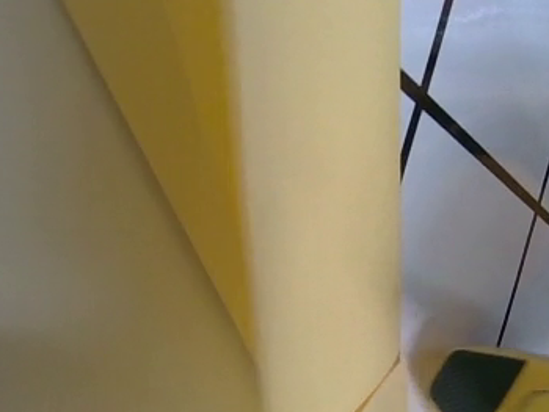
Depth estimate for the surface at (25, 144), please. A rough figure will do. Tell me briefly.
=> 8 centimeters, roughly.
how far between the surface at (264, 285) and the surface at (250, 27)
A rough figure will do. Tell me briefly.
=> Close to 4 centimeters.
Depth reading at the surface at (273, 307)? A rough figure will do. Tell me briefly.
=> 12 centimeters from the camera.
Check which of the surface at (548, 133) and the surface at (250, 27) is farther from the camera. Answer in a sentence.
=> The surface at (548, 133), it's more distant.
Does the surface at (148, 88) or the surface at (264, 285) sit farther from the camera? Tell me briefly.
=> Farther: the surface at (264, 285)
Quick one: depth of the surface at (278, 326)? A rough figure will do. Tell me briefly.
=> Close to 12 centimeters.
